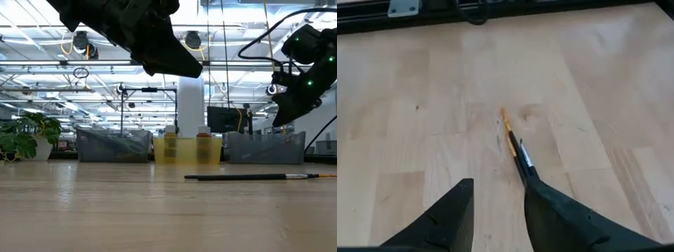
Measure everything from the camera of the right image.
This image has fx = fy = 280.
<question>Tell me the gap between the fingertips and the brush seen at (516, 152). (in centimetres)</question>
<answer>17.9</answer>
